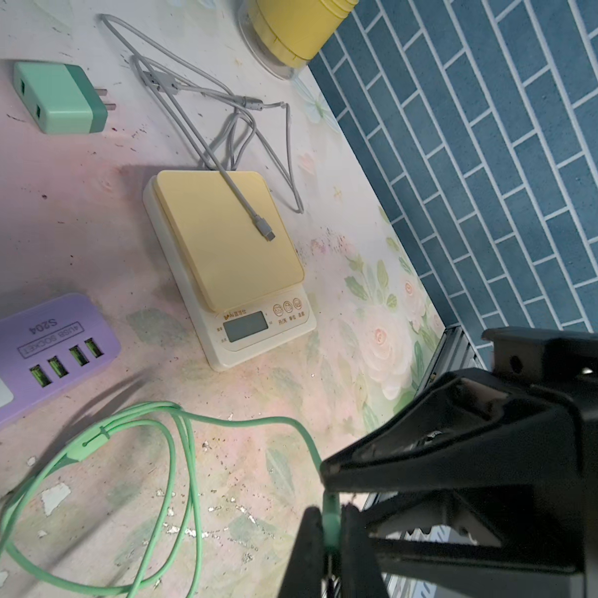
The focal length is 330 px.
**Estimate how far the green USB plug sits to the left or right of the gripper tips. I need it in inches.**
8.1 inches to the left.

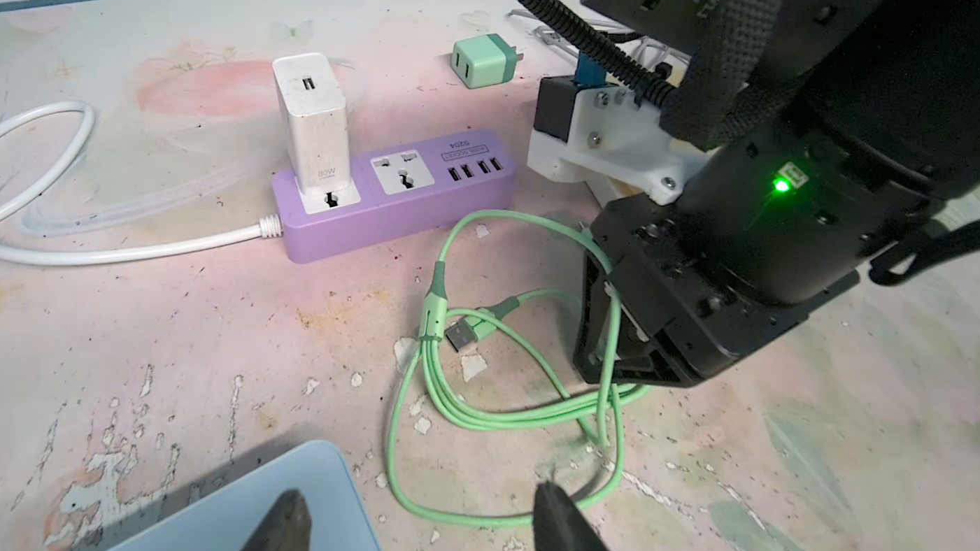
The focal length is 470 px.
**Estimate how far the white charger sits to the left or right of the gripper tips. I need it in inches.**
2.3 inches to the left.

